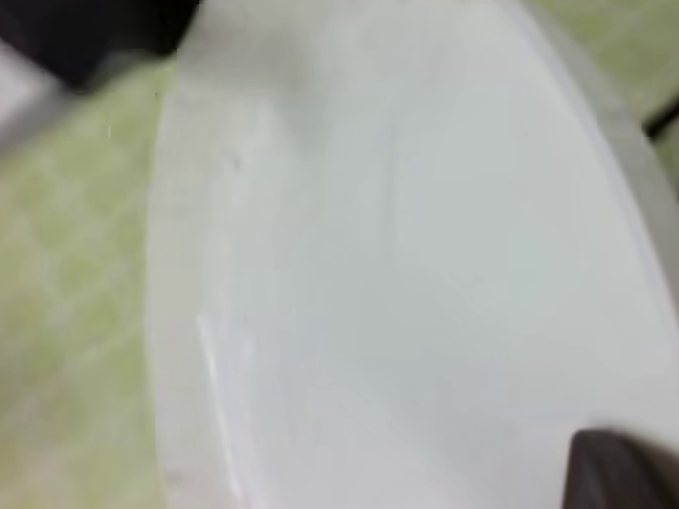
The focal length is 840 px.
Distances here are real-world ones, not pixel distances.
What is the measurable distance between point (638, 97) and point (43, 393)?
38.1cm

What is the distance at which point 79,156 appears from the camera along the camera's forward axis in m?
0.607

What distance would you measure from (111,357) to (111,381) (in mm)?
16

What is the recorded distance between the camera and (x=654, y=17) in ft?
1.689

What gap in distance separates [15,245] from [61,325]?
9.0 centimetres

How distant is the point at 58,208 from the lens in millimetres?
581

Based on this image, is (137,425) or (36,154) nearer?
(137,425)

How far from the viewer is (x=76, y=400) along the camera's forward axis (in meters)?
0.479

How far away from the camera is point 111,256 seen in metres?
0.537

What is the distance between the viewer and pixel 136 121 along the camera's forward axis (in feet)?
2.002

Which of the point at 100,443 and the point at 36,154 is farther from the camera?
the point at 36,154

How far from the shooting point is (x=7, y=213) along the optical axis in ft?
1.952

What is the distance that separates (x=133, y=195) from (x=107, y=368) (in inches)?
5.21

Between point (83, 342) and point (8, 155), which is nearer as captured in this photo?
point (83, 342)

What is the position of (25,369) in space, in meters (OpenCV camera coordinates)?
(-0.189, 0.070, 0.504)

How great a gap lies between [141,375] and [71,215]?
0.508 ft

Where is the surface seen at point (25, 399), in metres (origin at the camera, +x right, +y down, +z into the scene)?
(-0.184, 0.085, 0.491)

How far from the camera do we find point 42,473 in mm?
457

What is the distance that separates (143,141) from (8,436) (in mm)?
223

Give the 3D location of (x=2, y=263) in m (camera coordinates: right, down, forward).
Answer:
(-0.228, 0.006, 0.566)

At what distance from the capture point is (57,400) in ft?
1.585
